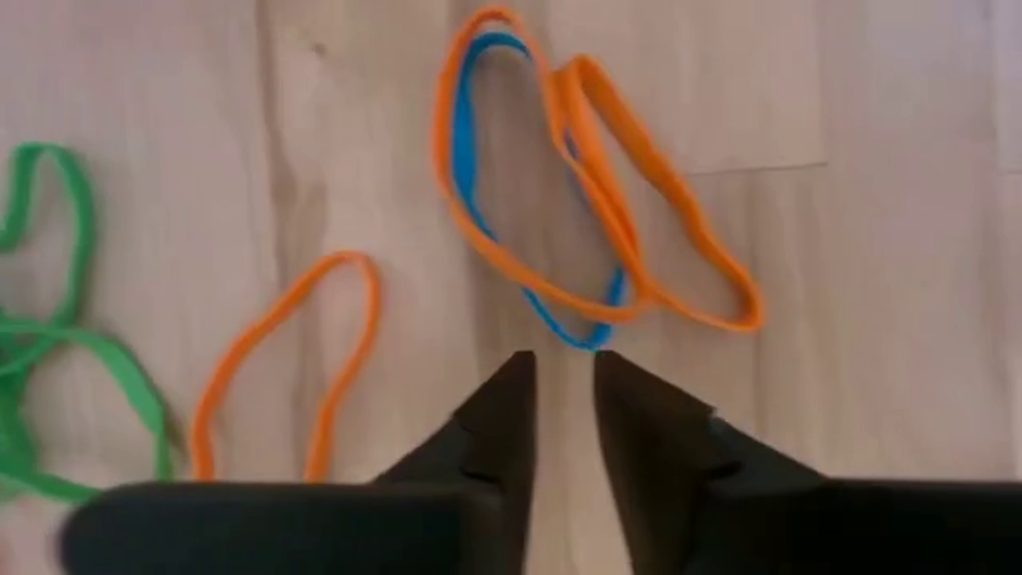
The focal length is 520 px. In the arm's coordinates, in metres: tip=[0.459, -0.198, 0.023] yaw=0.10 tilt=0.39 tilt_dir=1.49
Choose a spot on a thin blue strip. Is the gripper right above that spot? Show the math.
Thin blue strip: at (495, 39)
Going straight down, the gripper lands at: (550, 371)
Offset right in the picture ≈ -0.015 m
Offset up in the picture ≈ 0.082 m
Picture right, in the arm's axes = (cos(yaw), sin(yaw)) = (cos(0.10), sin(0.10)) = (0.995, 0.100)
Picture up, in the arm's axes = (-sin(yaw), cos(yaw)) = (-0.100, 0.995)
Move = offset right × picture right + offset up × picture up = -0.015 × (0.995, 0.100) + 0.082 × (-0.100, 0.995) = (-0.023, 0.080) m
New position = tip + move = (0.459, -0.198) + (-0.023, 0.080) = (0.436, -0.118) m
Length of the move = √((-0.023)² + 0.080²) = 0.083 m
Lined up (within 0.02 m)? 0.083 ≥ 0.02, so no
